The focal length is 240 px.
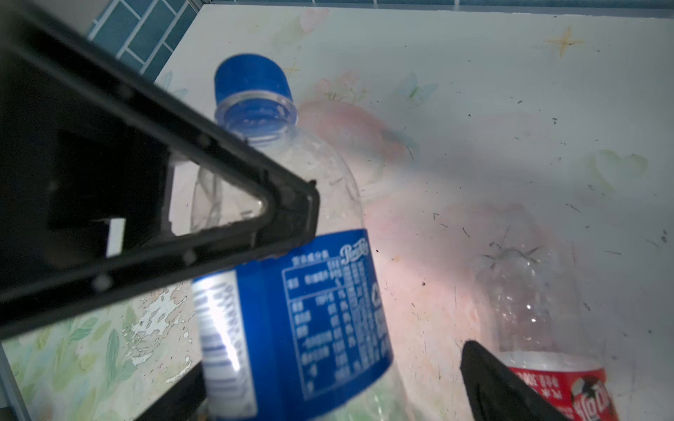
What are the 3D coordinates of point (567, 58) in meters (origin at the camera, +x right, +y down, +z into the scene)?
(0.231, -0.144, 0.239)

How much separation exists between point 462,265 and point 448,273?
0.043ft

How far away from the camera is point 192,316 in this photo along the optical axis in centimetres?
29.3

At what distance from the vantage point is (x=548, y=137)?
22.1cm

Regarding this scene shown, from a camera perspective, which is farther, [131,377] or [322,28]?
[322,28]

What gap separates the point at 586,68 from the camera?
9.03 inches

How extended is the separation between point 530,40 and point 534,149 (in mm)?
126

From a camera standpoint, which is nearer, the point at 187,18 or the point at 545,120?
the point at 545,120

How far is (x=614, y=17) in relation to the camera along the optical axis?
0.24 meters

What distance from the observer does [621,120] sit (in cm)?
20.5

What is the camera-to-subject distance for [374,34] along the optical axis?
0.34m

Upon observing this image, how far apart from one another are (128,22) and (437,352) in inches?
29.21

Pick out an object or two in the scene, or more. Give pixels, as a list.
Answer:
- label (310,309)
- clear red-labelled bottle (540,309)

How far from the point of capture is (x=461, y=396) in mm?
181

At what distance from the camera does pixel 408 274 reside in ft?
0.73

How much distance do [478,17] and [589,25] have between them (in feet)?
0.35

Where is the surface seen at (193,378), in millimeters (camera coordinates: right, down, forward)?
(-45, 50, 74)

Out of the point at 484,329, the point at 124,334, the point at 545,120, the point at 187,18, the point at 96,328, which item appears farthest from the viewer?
the point at 187,18
